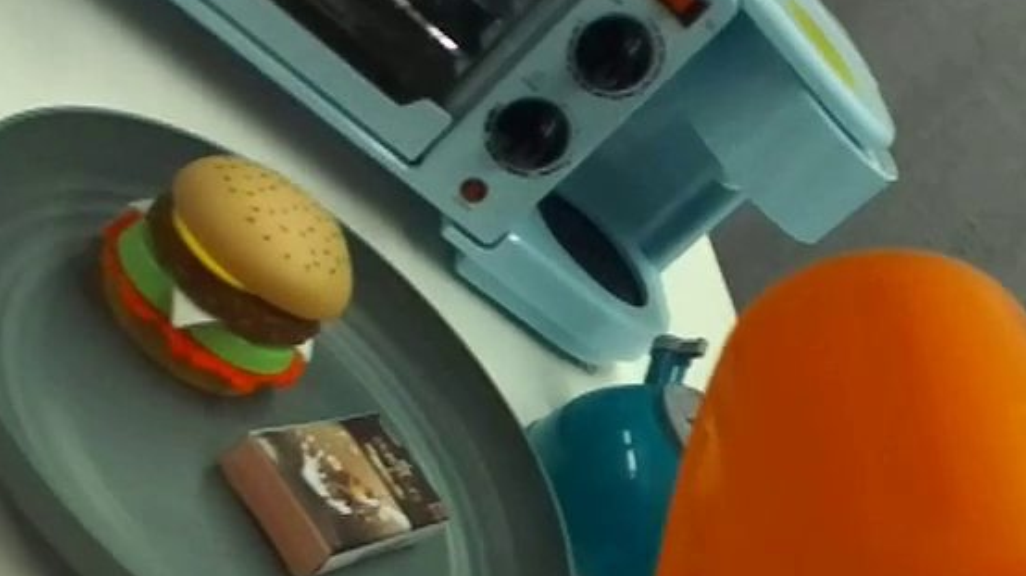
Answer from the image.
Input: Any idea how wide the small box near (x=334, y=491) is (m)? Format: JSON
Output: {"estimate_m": 0.05}
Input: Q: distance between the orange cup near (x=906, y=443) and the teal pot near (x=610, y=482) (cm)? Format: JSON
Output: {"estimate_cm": 44}
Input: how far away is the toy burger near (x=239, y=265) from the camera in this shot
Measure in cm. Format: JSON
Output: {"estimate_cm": 43}
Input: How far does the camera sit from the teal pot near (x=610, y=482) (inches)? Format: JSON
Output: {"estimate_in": 23}
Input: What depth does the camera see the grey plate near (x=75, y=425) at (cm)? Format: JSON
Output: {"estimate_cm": 40}
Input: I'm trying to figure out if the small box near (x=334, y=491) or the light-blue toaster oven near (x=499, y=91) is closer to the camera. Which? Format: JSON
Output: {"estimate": "small box"}
